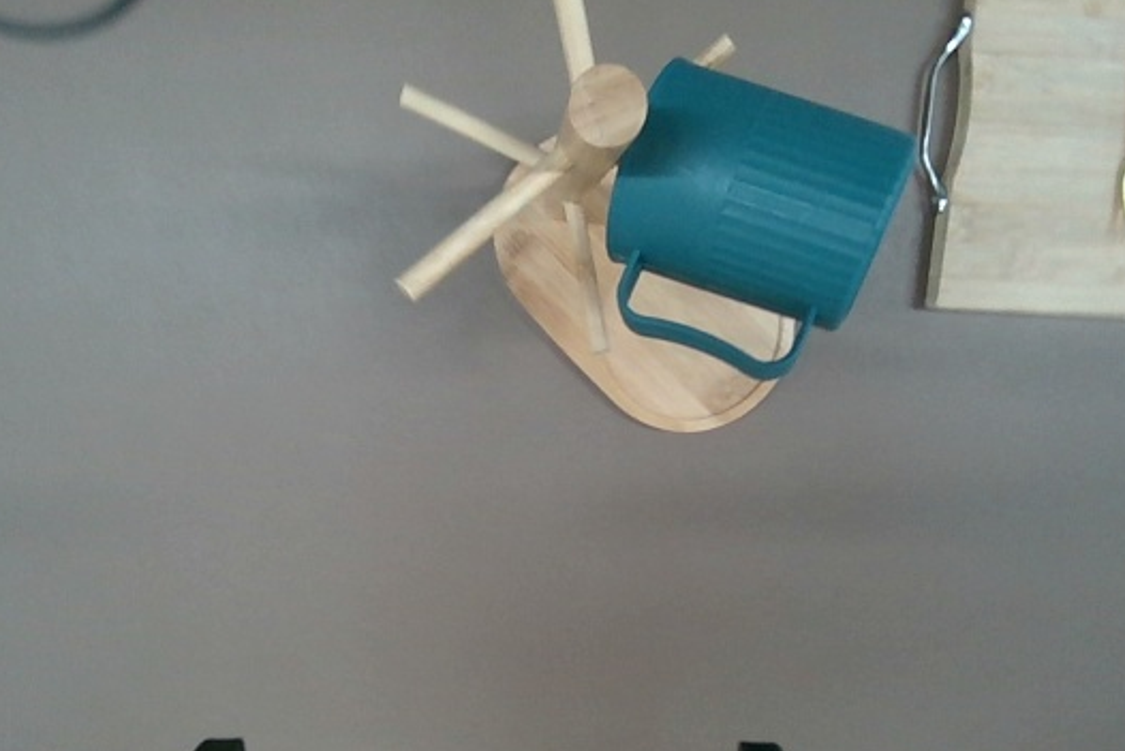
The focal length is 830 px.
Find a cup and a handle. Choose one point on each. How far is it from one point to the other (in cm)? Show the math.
Cup: pixel (758, 195), depth ≈ 28.8 cm
Handle: pixel (967, 20), depth ≈ 50.1 cm
Difference across the image ≈ 25.8 cm
Depth difference = 50.1 − 28.8 = 21.3 cm
Distance = √(difference across the image² + depth difference²) = √(25.8² + 21.3²) = 33.5 cm
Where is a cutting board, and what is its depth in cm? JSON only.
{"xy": [1034, 238], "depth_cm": 52.8}
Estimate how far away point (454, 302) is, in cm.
54.1
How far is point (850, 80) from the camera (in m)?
0.518
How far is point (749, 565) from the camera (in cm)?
58.8
